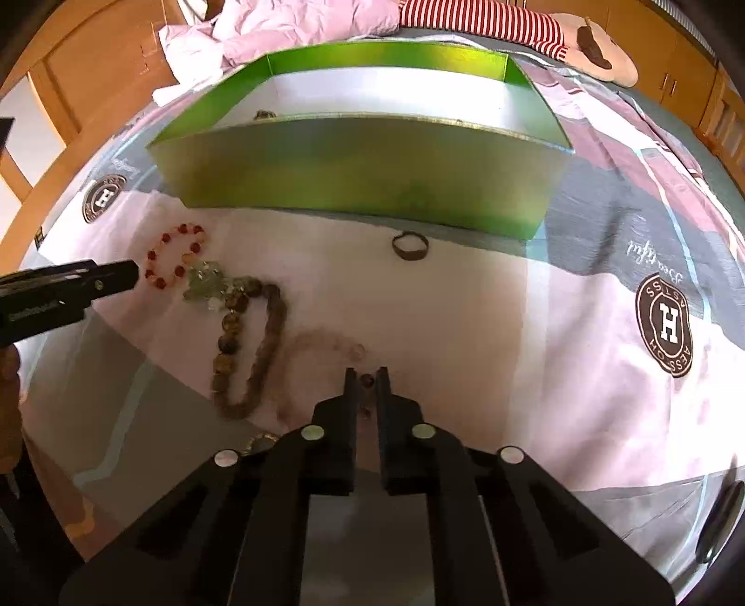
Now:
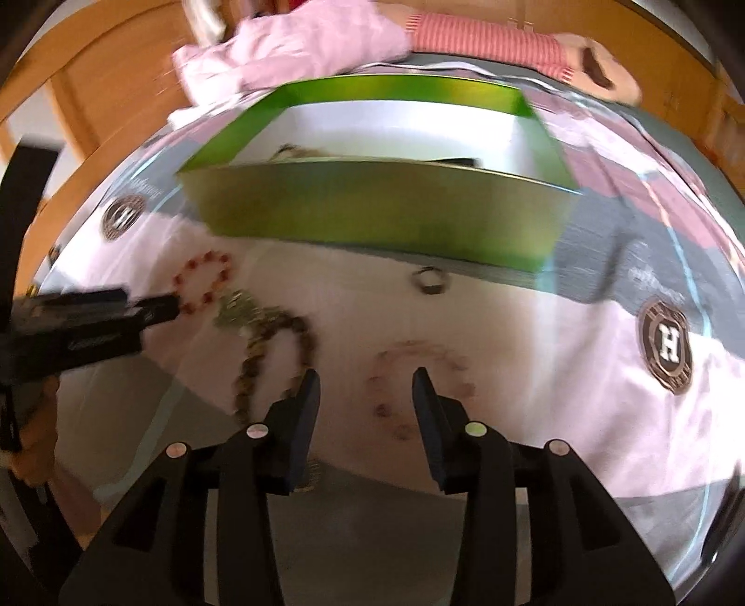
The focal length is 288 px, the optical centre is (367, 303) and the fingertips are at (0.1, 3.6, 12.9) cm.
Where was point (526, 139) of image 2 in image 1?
[517, 107]
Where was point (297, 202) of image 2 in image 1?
[271, 167]
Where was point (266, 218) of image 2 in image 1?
[239, 186]
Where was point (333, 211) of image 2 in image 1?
[308, 174]
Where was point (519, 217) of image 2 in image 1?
[507, 179]
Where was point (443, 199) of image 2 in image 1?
[424, 159]
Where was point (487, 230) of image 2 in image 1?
[473, 193]
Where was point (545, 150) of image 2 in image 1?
[535, 116]
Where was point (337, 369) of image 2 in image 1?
[309, 338]
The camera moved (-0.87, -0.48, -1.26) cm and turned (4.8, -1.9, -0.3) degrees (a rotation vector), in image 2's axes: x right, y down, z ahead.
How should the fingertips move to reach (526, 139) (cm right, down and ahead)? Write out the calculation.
Same point in image 1: (517, 107)
Lens distortion: too large to triangulate
Depth by eye ≈ 20.4 cm
Right of the camera ≈ 14.6 cm
Down from the camera ≈ -15.1 cm
Offset = (right, down, depth) - fingertips = (14.6, -15.1, 20.4) - (0.1, 3.6, 12.9) = (14.5, -18.7, 7.5) cm
Between the fingers? no
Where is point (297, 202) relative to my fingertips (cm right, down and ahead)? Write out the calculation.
Same point in image 1: (271, 167)
Lens distortion: too large to triangulate
Depth by eye ≈ 17.5 cm
Right of the camera ≈ -4.6 cm
Down from the camera ≈ -6.5 cm
Offset = (right, down, depth) - fingertips = (-4.6, -6.5, 17.5) - (0.1, 3.6, 12.9) = (-4.7, -10.1, 4.6) cm
Between the fingers? no
